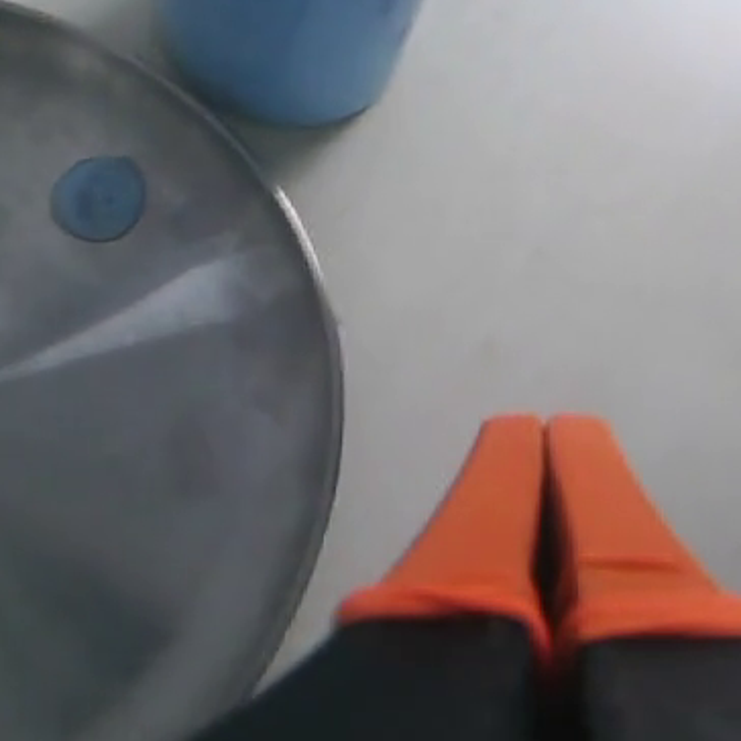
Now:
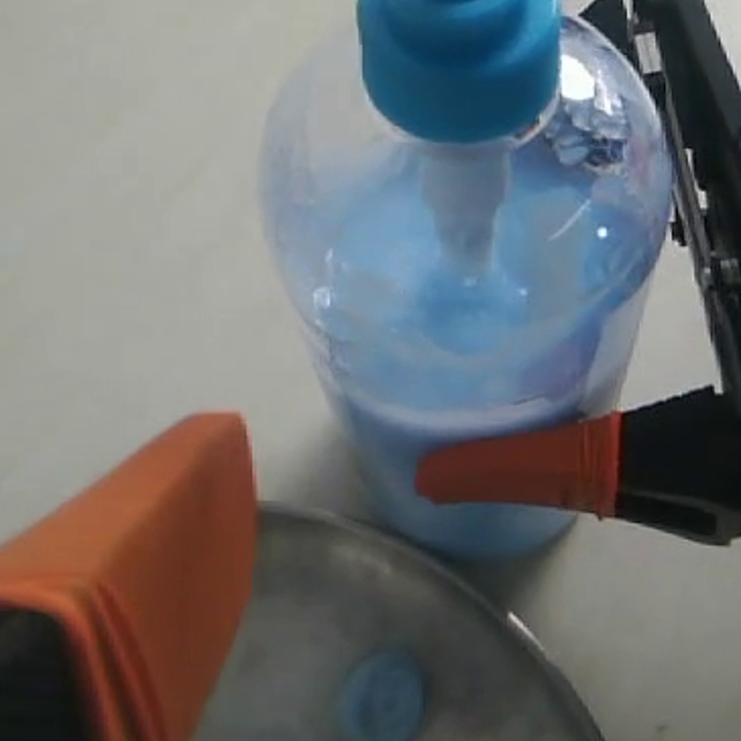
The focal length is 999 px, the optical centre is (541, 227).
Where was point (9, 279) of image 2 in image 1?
out of view
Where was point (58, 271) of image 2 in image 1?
out of view
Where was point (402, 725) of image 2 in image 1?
[118, 219]
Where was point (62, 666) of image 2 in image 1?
on the gripper
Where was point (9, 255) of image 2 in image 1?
out of view
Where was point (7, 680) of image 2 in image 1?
on the gripper
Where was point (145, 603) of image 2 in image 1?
on the gripper
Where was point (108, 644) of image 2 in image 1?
on the gripper
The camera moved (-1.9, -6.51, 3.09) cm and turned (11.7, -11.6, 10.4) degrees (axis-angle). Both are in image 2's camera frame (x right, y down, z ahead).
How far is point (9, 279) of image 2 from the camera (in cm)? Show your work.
Match in image 1: out of view, so can't triangulate
Depth ~ 37.2 cm
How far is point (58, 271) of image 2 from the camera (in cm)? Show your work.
Match in image 1: out of view, so can't triangulate
Depth ~ 37.5 cm
